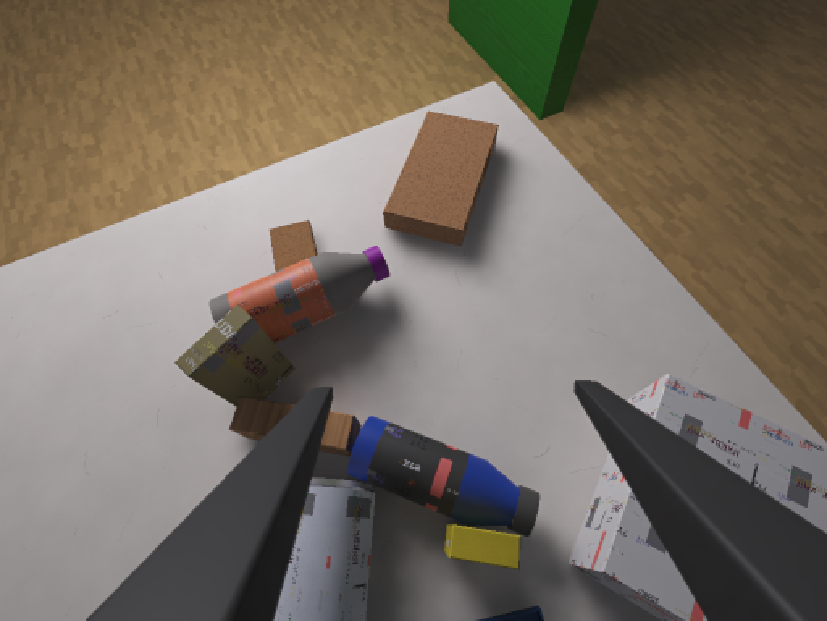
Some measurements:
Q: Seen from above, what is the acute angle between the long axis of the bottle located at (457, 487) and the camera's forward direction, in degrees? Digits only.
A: 65
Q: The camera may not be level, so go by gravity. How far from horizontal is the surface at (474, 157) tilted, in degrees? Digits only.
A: 0
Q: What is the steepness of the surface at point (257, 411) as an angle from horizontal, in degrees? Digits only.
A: 0
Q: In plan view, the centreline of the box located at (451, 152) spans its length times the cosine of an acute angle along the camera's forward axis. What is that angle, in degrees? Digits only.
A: 22
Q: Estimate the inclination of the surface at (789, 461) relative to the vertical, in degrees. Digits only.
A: 90
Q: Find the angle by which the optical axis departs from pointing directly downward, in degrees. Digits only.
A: 27
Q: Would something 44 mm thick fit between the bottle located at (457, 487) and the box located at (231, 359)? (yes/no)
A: Yes.
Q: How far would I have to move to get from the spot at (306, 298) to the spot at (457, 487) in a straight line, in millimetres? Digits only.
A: 182
